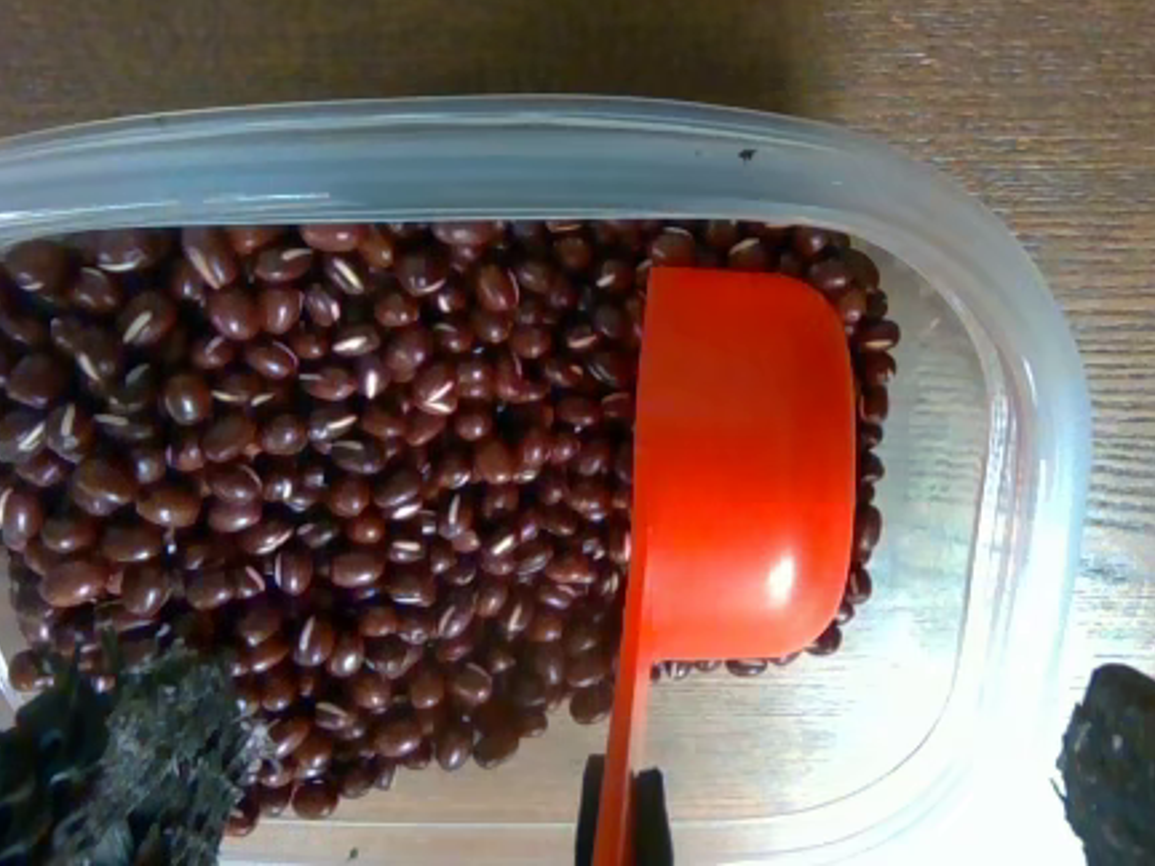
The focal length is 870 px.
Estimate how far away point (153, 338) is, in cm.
11.0
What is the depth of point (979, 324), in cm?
9.8
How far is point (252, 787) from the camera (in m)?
0.133
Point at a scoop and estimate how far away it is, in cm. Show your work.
Pixel: (741, 447)
Opposite edges: (631, 564), (844, 584)
Size in the image = √((844 - 631)² + (584 - 564)²) = 214 px
Physical size ≈ 3.0 cm
Distance from the camera = focal length · physical size / size in the image = 870 · 3.0 / 214 = 12.2 cm
